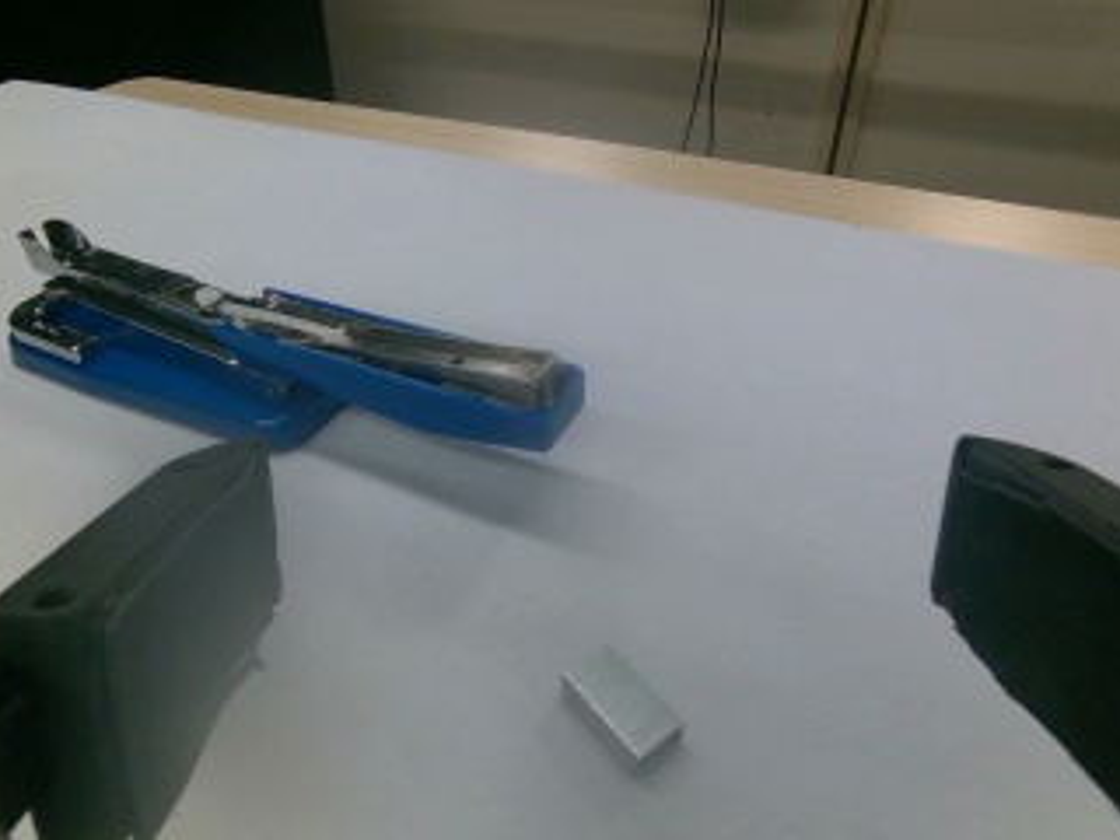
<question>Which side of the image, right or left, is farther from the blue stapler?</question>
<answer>right</answer>
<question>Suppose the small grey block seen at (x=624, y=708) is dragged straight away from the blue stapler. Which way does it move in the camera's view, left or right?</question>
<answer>right</answer>
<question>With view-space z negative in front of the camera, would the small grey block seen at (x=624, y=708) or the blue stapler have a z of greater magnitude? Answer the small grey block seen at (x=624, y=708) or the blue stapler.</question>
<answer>the blue stapler</answer>
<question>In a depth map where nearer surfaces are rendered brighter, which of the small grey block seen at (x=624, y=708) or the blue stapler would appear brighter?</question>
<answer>the small grey block</answer>
